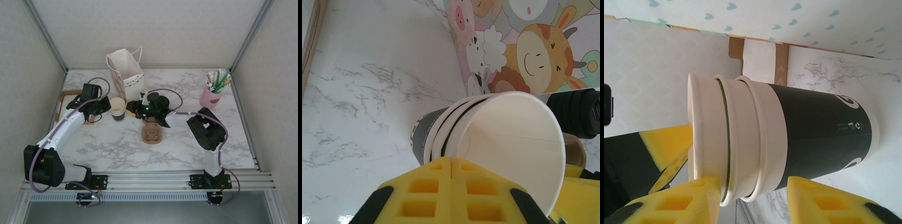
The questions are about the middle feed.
Query: What's the depth of the cartoon bag at <525, 52> in this frame in meters? Use a full sentence.
Result: From where the picture was taken, the cartoon bag at <525, 52> is about 0.160 m away.
Query: What's the depth of the spot at <556, 22> in this frame in meters? Use a full sentence.
Result: From where the picture was taken, the spot at <556, 22> is about 0.129 m away.
Query: What's the depth of the spot at <540, 188> in this frame in meters? Use a full sentence.
Result: From where the picture was taken, the spot at <540, 188> is about 0.130 m away.
